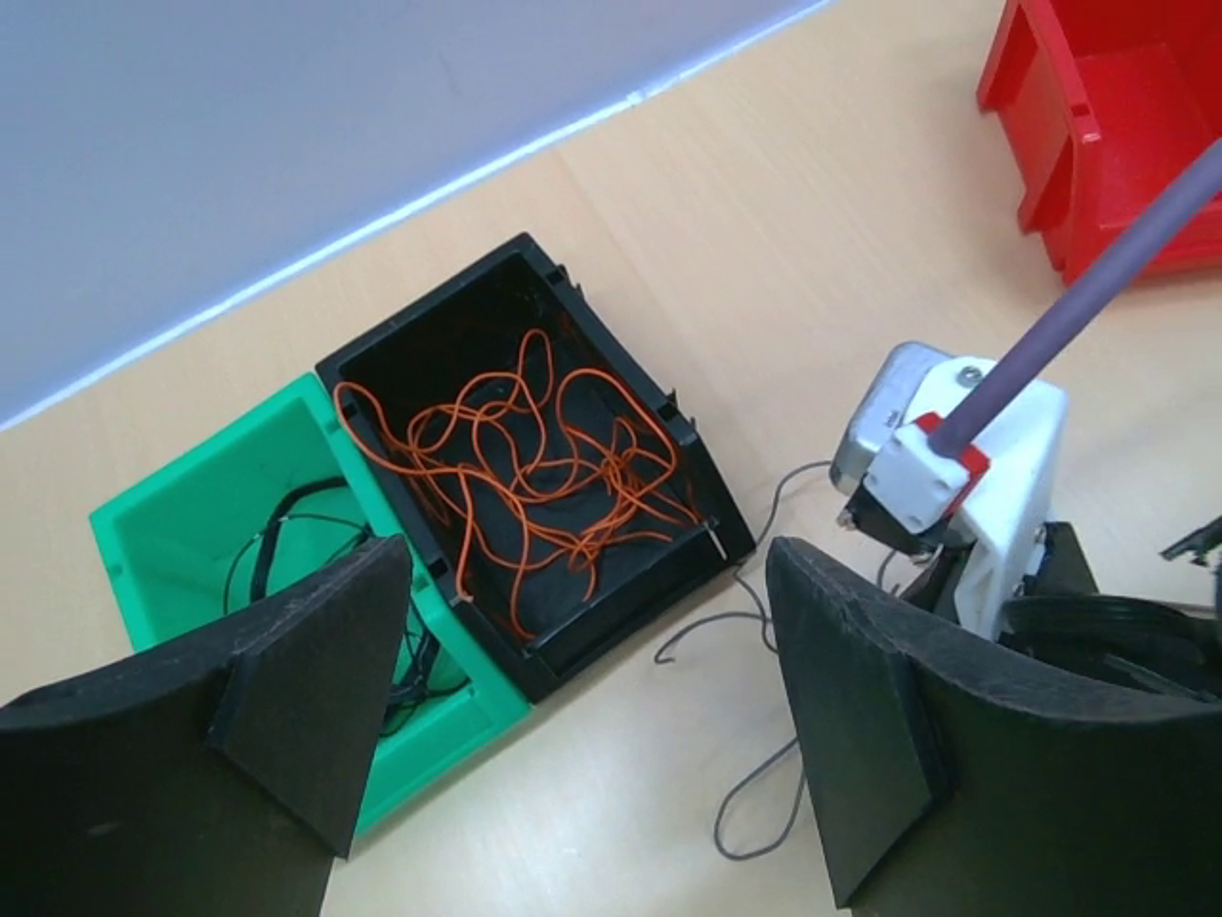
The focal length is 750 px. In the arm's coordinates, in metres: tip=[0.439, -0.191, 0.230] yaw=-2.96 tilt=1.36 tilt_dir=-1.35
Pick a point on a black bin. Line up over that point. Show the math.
Black bin: pixel (464, 333)
Where the gripper would land: (688, 711)
Offset right in the picture ≈ -0.099 m
Offset up in the picture ≈ 0.179 m
Picture right, in the arm's axes = (cos(yaw), sin(yaw)) = (cos(-2.96), sin(-2.96)) = (-0.984, -0.181)
Picture up, in the arm's axes = (-sin(yaw), cos(yaw)) = (0.181, -0.984)
Move = offset right · picture right + offset up · picture up = -0.099 · (-0.984, -0.181) + 0.179 · (0.181, -0.984) = (0.130, -0.158) m
New position = tip + move = (0.439, -0.191) + (0.130, -0.158) = (0.569, -0.349) m
Length of the move = √(0.130² + (-0.158)²) = 0.205 m
Already lined up (within 0.02 m)? 0.205 ≥ 0.02, so no
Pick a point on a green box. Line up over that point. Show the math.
Green box: pixel (172, 535)
Where the gripper would land: (688, 711)
Offset right in the picture ≈ -0.239 m
Offset up in the picture ≈ 0.079 m
Picture right, in the arm's axes = (cos(yaw), sin(yaw)) = (cos(-2.96), sin(-2.96)) = (-0.984, -0.181)
Picture up, in the arm's axes = (-sin(yaw), cos(yaw)) = (0.181, -0.984)
Move = offset right · picture right + offset up · picture up = -0.239 · (-0.984, -0.181) + 0.079 · (0.181, -0.984) = (0.249, -0.034) m
New position = tip + move = (0.439, -0.191) + (0.249, -0.034) = (0.688, -0.225) m
Length of the move = √(0.249² + (-0.034)²) = 0.251 m
Already lined up (within 0.02 m)? 0.251 ≥ 0.02, so no
